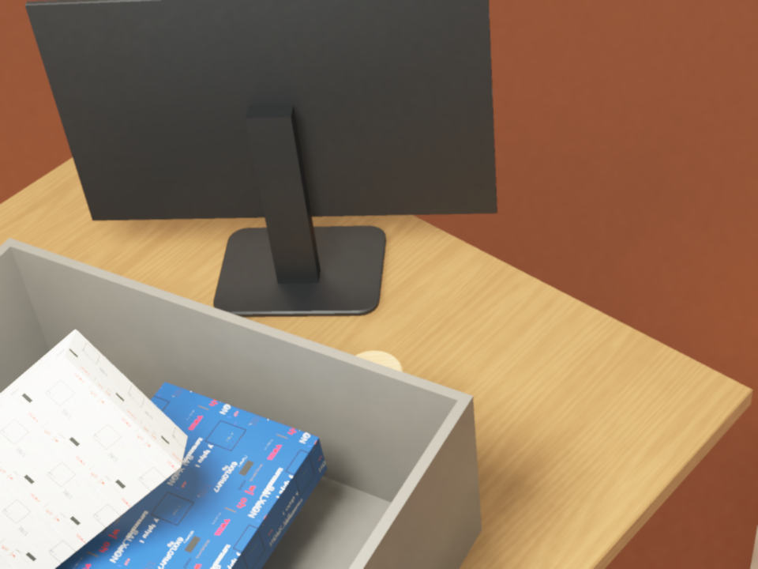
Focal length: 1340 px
Going straight from the monitor at column 277, row 128 to point column 514, row 283 covers 0.38 m.
The range from the camera to the monitor at column 277, row 128 is 1.60 m.
From the viewpoint of this photo, point column 388, row 517 is 1.22 m away.
